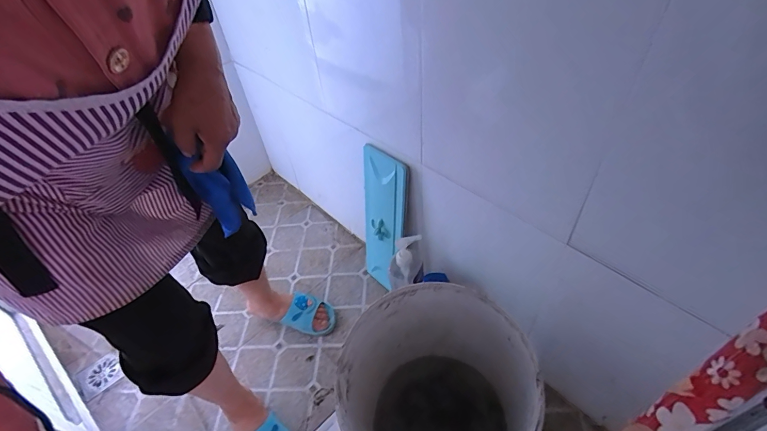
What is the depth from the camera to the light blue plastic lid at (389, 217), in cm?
91.8
